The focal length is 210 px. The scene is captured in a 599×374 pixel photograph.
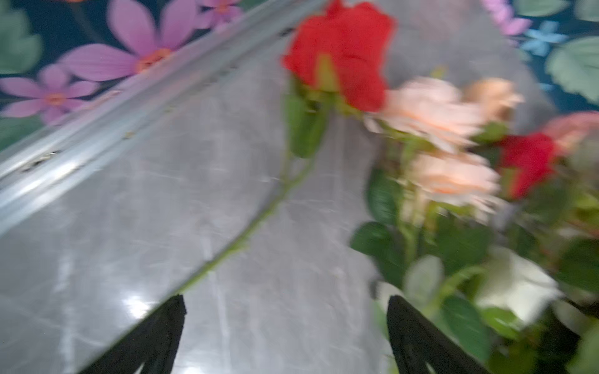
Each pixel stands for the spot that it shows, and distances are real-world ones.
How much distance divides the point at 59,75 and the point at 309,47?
20.7cm

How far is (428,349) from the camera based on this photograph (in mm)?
67

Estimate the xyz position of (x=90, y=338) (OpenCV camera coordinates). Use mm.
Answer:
(-142, 101, 149)

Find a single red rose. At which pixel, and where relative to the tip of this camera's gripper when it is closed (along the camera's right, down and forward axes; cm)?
(340, 51), offset (3.8, -14.2, 5.3)

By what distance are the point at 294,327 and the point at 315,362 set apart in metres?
0.034

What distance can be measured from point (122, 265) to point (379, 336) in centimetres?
22.4

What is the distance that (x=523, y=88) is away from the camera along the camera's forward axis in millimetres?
271

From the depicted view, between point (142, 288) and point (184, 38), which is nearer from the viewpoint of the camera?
point (142, 288)

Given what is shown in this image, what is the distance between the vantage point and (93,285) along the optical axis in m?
0.153

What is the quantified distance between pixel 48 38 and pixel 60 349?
0.695 feet

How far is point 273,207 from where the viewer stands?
7.11 inches

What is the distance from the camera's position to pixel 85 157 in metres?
0.165

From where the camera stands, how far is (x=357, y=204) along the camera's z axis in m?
0.199

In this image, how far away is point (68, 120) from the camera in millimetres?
176

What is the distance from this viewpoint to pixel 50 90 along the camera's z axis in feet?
0.570

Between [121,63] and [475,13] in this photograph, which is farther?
[475,13]

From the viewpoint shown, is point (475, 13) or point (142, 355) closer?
point (142, 355)

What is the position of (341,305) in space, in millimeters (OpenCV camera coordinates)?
(48, 98, 187)
